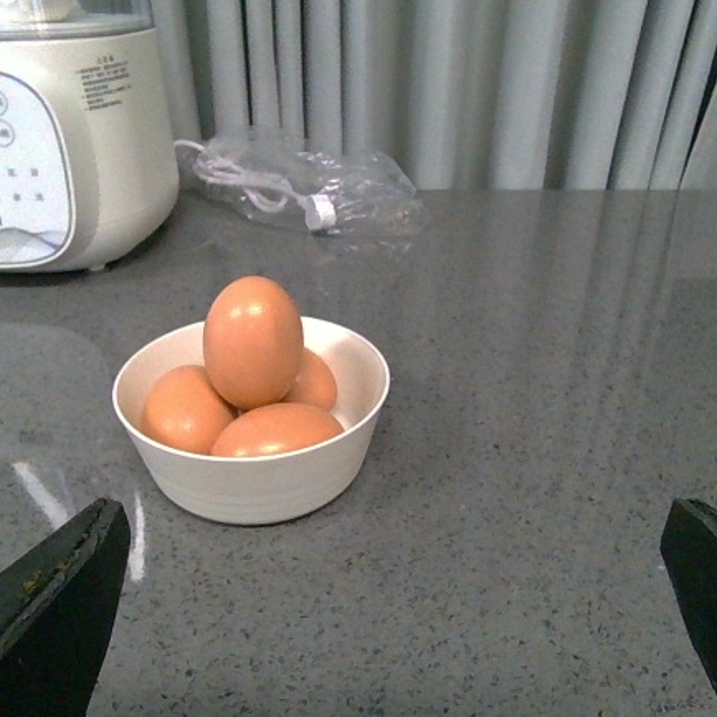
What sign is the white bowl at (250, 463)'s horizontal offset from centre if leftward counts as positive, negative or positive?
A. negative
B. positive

B

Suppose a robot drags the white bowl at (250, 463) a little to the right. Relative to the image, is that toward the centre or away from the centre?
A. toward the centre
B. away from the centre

A

